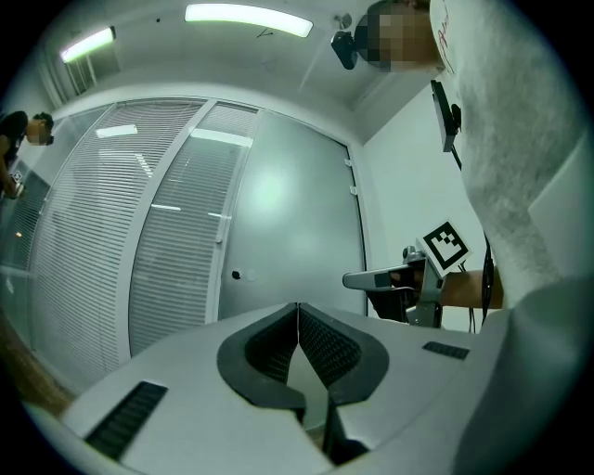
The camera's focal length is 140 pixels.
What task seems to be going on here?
Someone wearing a head-mounted device seems to be using or testing hand-held grippers.
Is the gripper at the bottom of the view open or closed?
The gripper looks closed, with its tips together.
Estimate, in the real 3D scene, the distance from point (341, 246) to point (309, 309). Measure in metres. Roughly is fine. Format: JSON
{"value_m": 0.77}
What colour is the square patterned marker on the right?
Black and white.
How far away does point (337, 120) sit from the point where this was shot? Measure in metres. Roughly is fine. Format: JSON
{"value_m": 1.34}
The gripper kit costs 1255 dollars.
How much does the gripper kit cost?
The gripper kit costs 1255 dollars.
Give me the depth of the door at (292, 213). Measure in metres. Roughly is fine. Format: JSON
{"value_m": 0.77}
